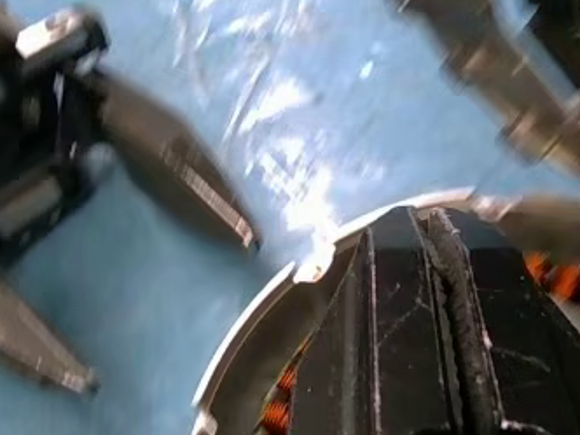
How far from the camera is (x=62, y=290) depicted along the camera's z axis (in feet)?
0.638

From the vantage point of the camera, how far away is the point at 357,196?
0.609 ft

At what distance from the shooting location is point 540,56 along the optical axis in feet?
0.313

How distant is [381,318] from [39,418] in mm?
127

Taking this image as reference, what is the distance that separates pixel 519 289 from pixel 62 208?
0.521 ft

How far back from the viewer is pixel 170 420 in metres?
0.161

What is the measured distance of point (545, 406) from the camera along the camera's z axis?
61 millimetres

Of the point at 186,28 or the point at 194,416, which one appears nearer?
the point at 194,416

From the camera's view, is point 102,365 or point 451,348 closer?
point 451,348

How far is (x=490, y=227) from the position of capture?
95mm

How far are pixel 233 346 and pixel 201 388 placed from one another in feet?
0.038

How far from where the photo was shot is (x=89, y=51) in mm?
189

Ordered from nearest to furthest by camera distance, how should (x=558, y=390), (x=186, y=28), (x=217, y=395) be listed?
1. (x=558, y=390)
2. (x=217, y=395)
3. (x=186, y=28)

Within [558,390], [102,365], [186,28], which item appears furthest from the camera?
[186,28]

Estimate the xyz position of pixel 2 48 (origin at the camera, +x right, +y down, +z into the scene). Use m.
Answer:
(-0.071, -0.042, 0.174)

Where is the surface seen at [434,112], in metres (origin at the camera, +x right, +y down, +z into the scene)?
(0.042, -0.030, 0.197)

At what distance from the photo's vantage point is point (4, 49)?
17.4 cm

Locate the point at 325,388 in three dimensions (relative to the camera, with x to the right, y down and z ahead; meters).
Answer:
(0.004, 0.016, 0.066)

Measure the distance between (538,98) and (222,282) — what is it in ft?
0.335

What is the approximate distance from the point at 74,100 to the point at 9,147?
0.021 metres

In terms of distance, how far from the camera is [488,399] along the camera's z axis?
0.202ft

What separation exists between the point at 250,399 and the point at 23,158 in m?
0.093

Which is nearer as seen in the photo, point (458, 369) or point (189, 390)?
point (458, 369)
